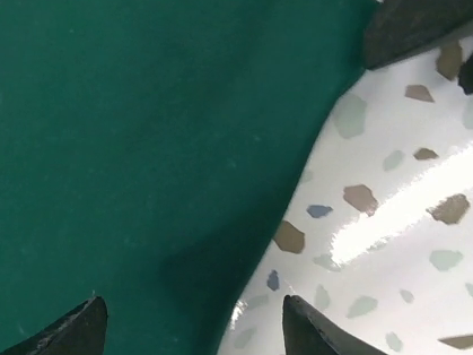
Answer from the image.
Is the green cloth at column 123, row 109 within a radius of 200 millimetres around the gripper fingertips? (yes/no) Yes.
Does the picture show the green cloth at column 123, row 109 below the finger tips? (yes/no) No.
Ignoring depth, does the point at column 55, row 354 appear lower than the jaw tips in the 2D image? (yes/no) Yes.
